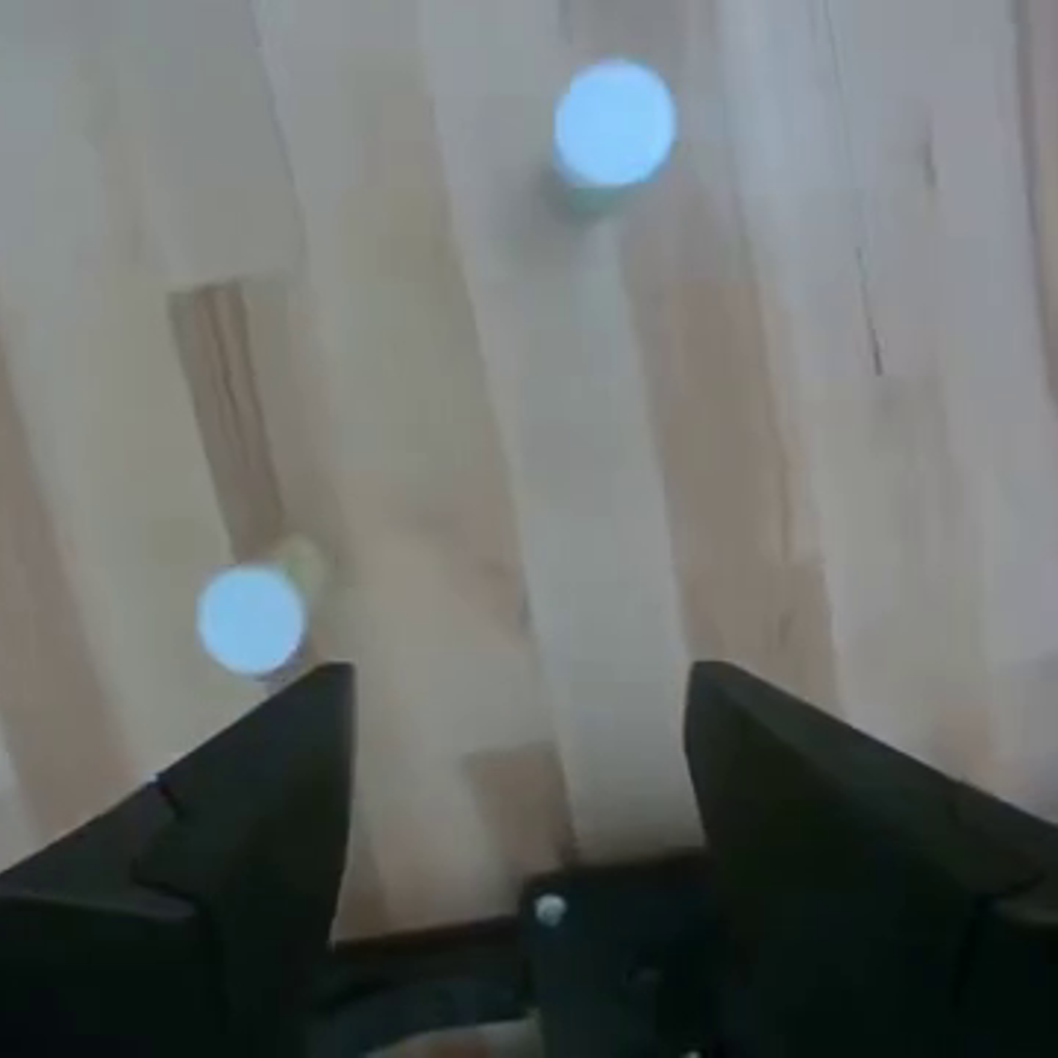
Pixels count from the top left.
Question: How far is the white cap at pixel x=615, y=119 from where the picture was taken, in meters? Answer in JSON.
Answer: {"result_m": 0.205}

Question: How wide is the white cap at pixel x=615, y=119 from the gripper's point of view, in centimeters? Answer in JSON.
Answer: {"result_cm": 2.5}

